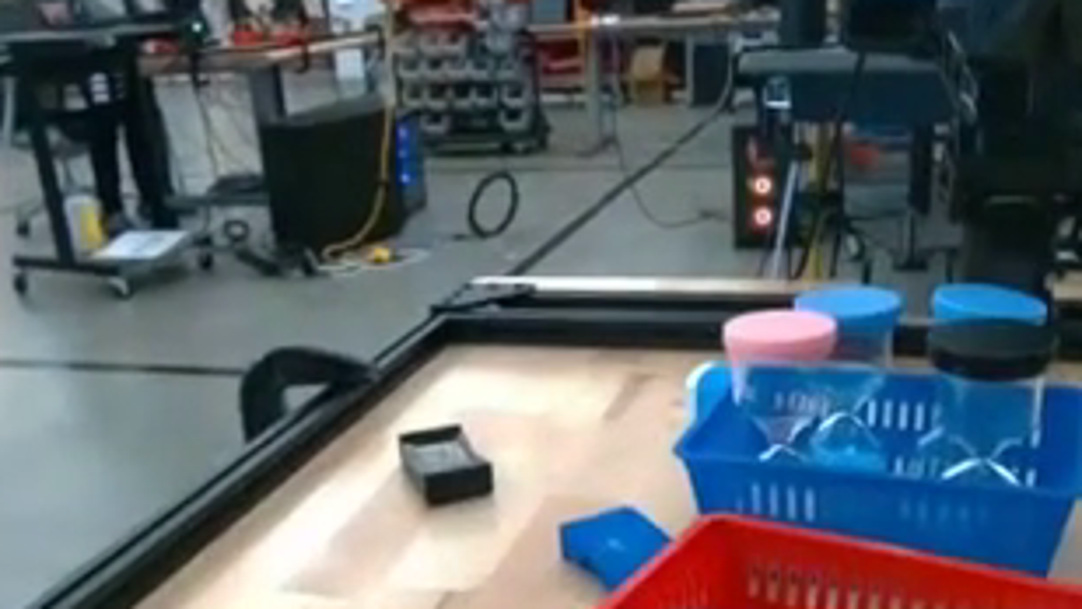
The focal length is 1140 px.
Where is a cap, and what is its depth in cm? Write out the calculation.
Location: (999, 351)
Opposite edges: (929, 350), (1055, 350)
Size in pixels = 1055 - 929 = 126 px
Actual size ~ 4.3 cm
Distance from the camera = focal length * actual size / size in pixels = 1140 * 4.3 / 126 = 38.9 cm
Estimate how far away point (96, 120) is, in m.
4.45
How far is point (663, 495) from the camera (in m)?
0.55
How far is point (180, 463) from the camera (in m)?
2.80
